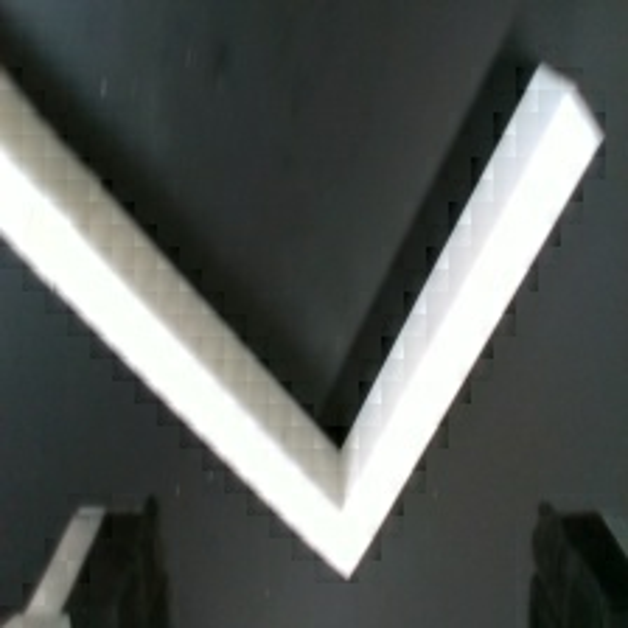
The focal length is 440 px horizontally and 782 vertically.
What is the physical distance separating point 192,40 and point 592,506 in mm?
275

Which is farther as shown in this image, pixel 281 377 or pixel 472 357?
pixel 281 377

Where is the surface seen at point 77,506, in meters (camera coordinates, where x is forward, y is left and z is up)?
(0.271, 0.147, -0.068)

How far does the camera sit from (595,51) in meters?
0.21

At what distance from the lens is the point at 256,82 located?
0.21 meters

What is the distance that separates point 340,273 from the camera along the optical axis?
234mm

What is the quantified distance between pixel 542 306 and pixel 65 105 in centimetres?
24.9

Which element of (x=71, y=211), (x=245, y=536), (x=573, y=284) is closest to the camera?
(x=71, y=211)

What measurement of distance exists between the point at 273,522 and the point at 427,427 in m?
0.11

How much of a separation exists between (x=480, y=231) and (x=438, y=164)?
0.096 feet

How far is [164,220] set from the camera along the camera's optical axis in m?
0.23

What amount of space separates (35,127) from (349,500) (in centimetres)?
18.5

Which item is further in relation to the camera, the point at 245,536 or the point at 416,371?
the point at 245,536

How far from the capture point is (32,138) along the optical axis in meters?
0.20

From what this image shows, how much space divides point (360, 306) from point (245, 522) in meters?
0.11

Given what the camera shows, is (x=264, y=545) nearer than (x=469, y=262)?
No

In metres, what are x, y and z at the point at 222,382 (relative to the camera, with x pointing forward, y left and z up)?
(0.221, 0.048, -0.021)

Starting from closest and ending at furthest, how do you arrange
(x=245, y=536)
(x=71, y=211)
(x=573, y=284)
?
(x=71, y=211) < (x=573, y=284) < (x=245, y=536)

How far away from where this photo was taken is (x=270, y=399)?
0.787 ft

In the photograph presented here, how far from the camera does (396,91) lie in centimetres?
21.1

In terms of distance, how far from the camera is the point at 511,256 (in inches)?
7.84

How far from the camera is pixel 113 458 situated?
0.862 feet

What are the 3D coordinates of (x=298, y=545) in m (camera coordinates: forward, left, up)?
(0.280, 0.013, -0.084)
